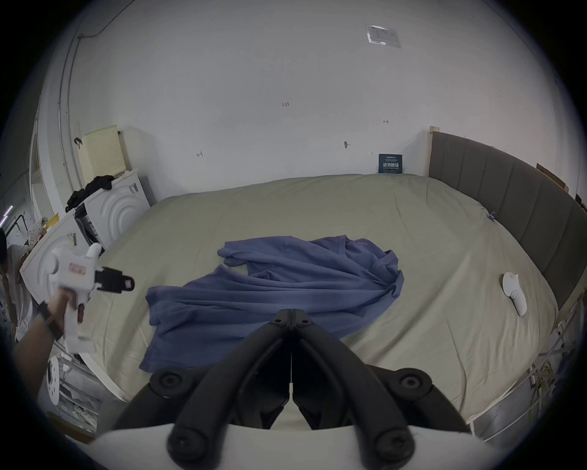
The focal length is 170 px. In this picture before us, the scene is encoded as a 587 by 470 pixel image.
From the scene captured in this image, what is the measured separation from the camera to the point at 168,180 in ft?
3.731

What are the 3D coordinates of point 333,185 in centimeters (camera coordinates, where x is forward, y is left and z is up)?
(81.9, -19.4, 24.3)

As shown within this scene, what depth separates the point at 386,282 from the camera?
1.022 ft

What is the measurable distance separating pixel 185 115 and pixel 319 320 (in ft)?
4.517

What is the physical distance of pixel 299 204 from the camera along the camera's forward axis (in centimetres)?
67.9

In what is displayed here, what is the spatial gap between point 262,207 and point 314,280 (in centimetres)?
44.6

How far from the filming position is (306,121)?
884 millimetres

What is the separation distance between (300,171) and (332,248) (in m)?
0.797

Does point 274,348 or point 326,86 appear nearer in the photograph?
point 274,348

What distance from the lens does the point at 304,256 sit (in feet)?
1.295

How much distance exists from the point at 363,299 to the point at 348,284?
0.151 ft

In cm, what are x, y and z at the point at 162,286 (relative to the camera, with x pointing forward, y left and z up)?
(34.7, 33.4, -13.0)

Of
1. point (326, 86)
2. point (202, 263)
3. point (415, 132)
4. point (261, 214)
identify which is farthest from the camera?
point (415, 132)

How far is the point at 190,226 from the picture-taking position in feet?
2.162

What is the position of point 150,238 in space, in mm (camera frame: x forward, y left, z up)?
(628, 661, -16)

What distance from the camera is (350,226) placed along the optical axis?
513mm

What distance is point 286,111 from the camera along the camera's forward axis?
2.809 ft

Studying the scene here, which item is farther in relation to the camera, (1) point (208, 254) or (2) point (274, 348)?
(1) point (208, 254)

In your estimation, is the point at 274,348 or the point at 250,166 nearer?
the point at 274,348

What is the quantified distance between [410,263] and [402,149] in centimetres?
93.9

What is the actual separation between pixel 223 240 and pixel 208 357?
1.224ft

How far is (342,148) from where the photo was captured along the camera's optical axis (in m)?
0.958

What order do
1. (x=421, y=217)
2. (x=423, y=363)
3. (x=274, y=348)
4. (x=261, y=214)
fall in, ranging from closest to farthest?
(x=274, y=348) < (x=423, y=363) < (x=421, y=217) < (x=261, y=214)
